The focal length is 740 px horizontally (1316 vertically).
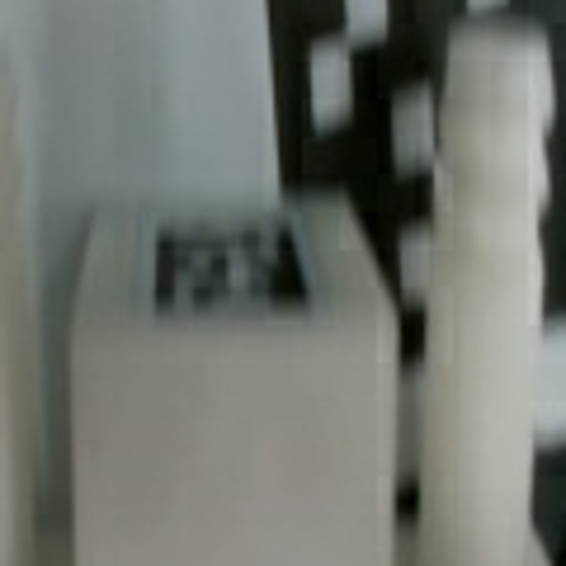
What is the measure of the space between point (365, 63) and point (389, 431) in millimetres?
37

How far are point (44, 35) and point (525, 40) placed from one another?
7.3 centimetres

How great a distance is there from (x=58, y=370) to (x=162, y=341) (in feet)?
0.12

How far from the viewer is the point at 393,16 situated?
0.12 metres

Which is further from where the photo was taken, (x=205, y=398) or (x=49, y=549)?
(x=49, y=549)

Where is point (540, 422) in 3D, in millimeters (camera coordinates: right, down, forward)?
(42, 13, 130)

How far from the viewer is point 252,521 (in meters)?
0.09

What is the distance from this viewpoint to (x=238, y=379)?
0.294ft

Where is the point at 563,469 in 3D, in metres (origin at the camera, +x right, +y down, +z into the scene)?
(0.046, 0.017, 0.132)

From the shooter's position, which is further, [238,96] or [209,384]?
[238,96]

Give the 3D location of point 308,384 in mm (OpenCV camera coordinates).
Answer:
(3, 7, 91)

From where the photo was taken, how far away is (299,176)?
4.63 inches

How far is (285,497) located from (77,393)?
2.6 centimetres

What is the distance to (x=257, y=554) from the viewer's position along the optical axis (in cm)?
9.3

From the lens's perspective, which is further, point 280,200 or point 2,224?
point 280,200

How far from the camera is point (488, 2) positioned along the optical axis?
0.12 meters

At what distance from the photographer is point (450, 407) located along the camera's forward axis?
0.11 metres

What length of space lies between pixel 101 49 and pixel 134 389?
36 mm

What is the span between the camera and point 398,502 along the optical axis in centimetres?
12.9

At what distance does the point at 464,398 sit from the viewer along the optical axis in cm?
10.4

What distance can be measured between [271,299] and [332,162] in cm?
2.8
